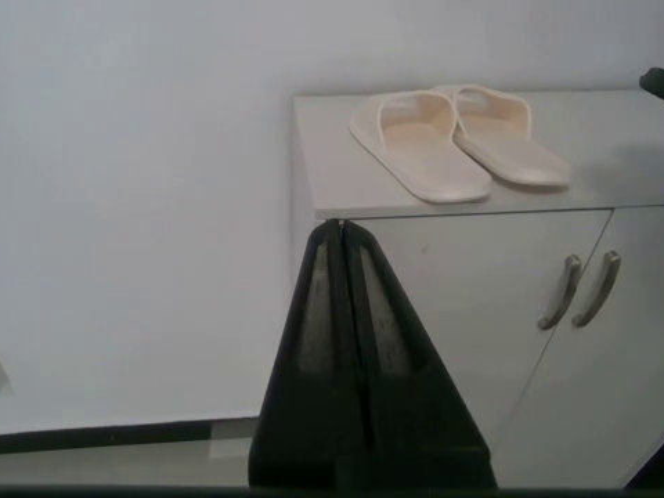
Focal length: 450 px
Camera distance of the surface at (161, 179)? Answer in cm.
About 53.7 cm.

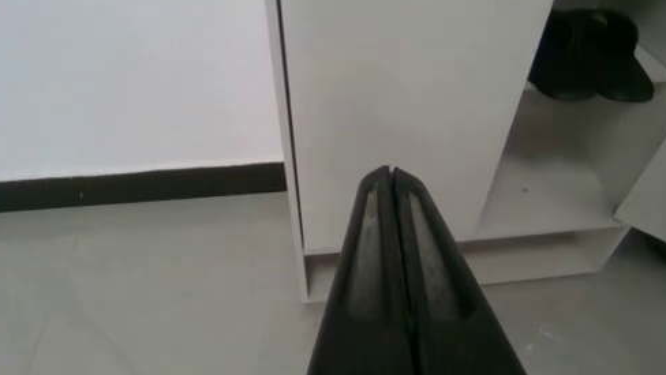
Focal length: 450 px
Camera distance of the floor near (123, 319)? Answer in cm.
About 59.7 cm.

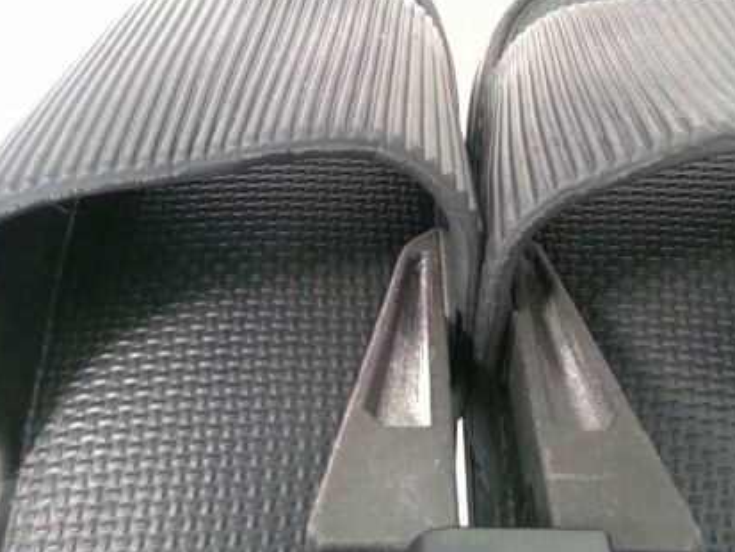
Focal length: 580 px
Camera distance of the surface at (280, 251)? Answer in cm.
About 13.1 cm.

